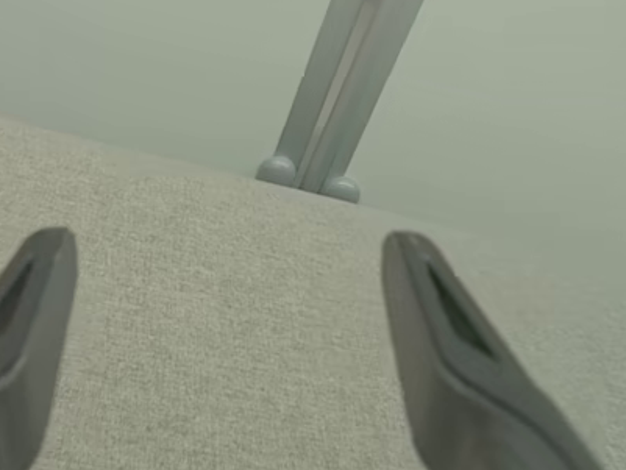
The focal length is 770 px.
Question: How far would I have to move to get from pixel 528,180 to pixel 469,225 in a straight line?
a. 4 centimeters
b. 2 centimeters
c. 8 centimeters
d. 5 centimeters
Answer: c.

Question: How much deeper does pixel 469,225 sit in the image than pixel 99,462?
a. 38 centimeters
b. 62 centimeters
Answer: b.

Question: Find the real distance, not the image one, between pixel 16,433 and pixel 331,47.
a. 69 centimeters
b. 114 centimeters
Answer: a.

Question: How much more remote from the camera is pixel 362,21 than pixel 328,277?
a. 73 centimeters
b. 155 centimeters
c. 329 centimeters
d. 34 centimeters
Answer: d.

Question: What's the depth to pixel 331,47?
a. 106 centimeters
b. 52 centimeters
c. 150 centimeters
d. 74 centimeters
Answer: d.

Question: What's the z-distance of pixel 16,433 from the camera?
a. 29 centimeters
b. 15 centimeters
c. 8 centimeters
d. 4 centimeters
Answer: c.

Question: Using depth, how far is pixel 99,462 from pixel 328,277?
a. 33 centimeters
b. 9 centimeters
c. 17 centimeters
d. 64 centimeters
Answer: c.

